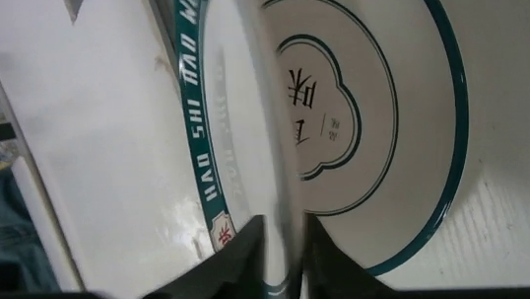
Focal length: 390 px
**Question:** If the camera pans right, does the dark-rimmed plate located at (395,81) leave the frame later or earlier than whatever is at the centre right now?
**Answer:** later

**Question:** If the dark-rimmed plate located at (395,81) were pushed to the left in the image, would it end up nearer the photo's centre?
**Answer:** yes

